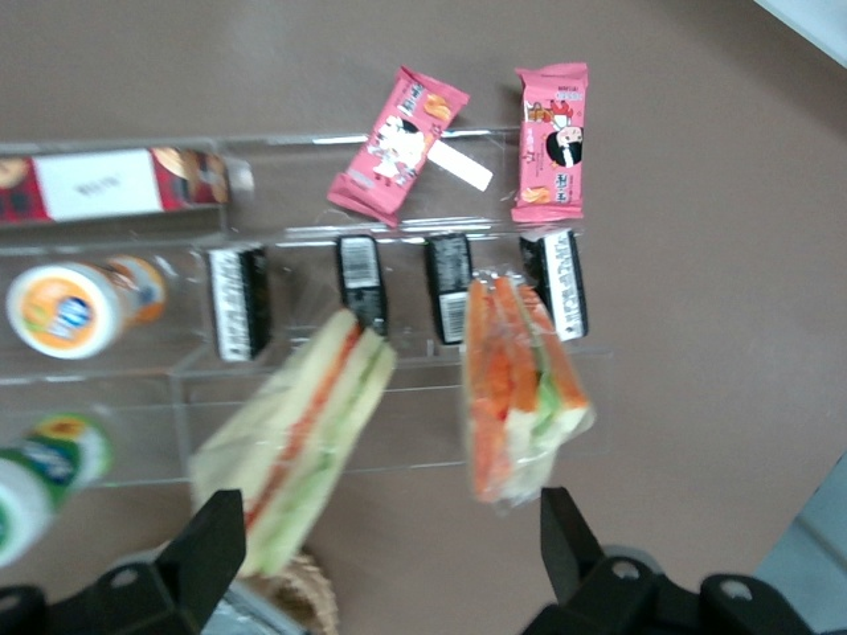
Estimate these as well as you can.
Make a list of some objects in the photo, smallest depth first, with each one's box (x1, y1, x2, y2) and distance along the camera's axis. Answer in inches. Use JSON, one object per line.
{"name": "wrapped sandwich", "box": [463, 276, 594, 505], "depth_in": 9.4}
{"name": "wrapped sandwich", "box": [191, 310, 396, 575], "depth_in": 10.5}
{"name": "white bottle", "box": [7, 255, 165, 360], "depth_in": 11.5}
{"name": "white bottle", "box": [0, 413, 112, 566], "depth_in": 11.7}
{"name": "black rectangular package", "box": [209, 245, 273, 361], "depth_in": 12.8}
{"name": "black rectangular package", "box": [336, 235, 388, 336], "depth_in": 13.0}
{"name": "black rectangular package", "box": [425, 233, 472, 344], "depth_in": 13.0}
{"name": "red snack box", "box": [0, 148, 229, 225], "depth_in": 13.2}
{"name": "black rectangular package", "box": [520, 229, 588, 341], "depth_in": 13.2}
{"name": "pink snack packet", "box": [327, 67, 470, 226], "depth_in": 15.1}
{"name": "pink snack packet", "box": [512, 62, 588, 222], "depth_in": 15.3}
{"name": "clear plastic organizer", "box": [0, 130, 614, 486], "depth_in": 17.8}
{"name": "brown wicker basket", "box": [244, 553, 339, 635], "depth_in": 19.2}

